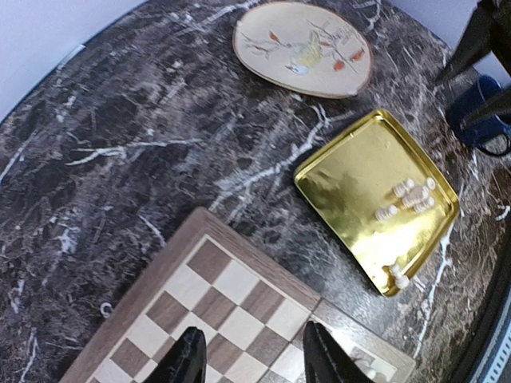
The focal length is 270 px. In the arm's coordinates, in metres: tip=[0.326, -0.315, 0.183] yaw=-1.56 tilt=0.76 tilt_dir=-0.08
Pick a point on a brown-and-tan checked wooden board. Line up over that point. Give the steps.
Brown-and-tan checked wooden board: pixel (210, 282)
Spot straight below the gripper: (240, 307)
Offset right in the image ≈ -0.027 m
Offset up in the image ≈ 0.022 m
Image right, in the arm's axes = (cos(yaw), sin(yaw)) = (cos(-1.56), sin(-1.56)) = (0.011, -1.000)
Image up, in the arm's axes = (-sin(yaw), cos(yaw)) = (1.000, 0.011)
Move = offset right × image right + offset up × image up = -0.027 × (0.011, -1.000) + 0.022 × (1.000, 0.011) = (0.022, 0.027) m
Target = tip + move = (0.326, -0.315) + (0.022, 0.027) = (0.348, -0.288) m
Length of the move = √(0.022² + 0.027²) = 0.035 m
Already lined up (within 0.02 m)? 0.035 ≥ 0.02, so no
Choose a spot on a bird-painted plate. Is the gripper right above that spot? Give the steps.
Bird-painted plate: pixel (300, 47)
Spot straight below the gripper: (240, 307)
Offset right in the image ≈ 0.085 m
Offset up in the image ≈ 0.324 m
Image right, in the arm's axes = (cos(yaw), sin(yaw)) = (cos(-1.56), sin(-1.56)) = (0.011, -1.000)
Image up, in the arm's axes = (-sin(yaw), cos(yaw)) = (1.000, 0.011)
Move = offset right × image right + offset up × image up = 0.085 × (0.011, -1.000) + 0.324 × (1.000, 0.011) = (0.325, -0.081) m
Target = tip + move = (0.326, -0.315) + (0.325, -0.081) = (0.651, -0.396) m
Length of the move = √(0.325² + (-0.081)²) = 0.335 m
Lined up (within 0.02 m)? 0.335 ≥ 0.02, so no
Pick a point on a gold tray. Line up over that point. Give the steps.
Gold tray: pixel (348, 179)
Spot straight below the gripper: (240, 307)
Offset right in the image ≈ 0.122 m
Offset up in the image ≈ 0.131 m
Image right, in the arm's axes = (cos(yaw), sin(yaw)) = (cos(-1.56), sin(-1.56)) = (0.011, -1.000)
Image up, in the arm's axes = (-sin(yaw), cos(yaw)) = (1.000, 0.011)
Move = offset right × image right + offset up × image up = 0.122 × (0.011, -1.000) + 0.131 × (1.000, 0.011) = (0.132, -0.121) m
Target = tip + move = (0.326, -0.315) + (0.132, -0.121) = (0.458, -0.436) m
Length of the move = √(0.132² + (-0.121)²) = 0.179 m
Already lined up (within 0.02 m)? 0.179 ≥ 0.02, so no
